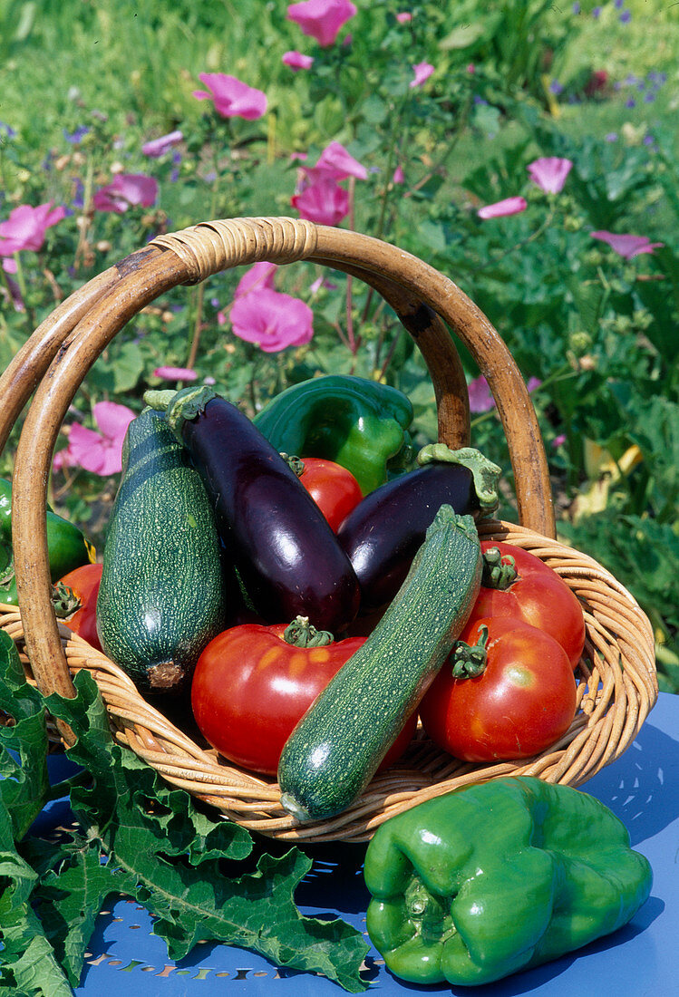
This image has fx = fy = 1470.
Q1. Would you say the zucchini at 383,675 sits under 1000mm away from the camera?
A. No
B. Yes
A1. B

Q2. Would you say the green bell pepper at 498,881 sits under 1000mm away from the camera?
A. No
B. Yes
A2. B

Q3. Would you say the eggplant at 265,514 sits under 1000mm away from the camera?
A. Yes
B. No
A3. A

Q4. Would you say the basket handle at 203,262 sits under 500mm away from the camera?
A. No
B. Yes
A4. A

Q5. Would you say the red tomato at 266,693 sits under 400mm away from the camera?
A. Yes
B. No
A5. B

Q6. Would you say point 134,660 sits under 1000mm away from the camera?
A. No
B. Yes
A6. B

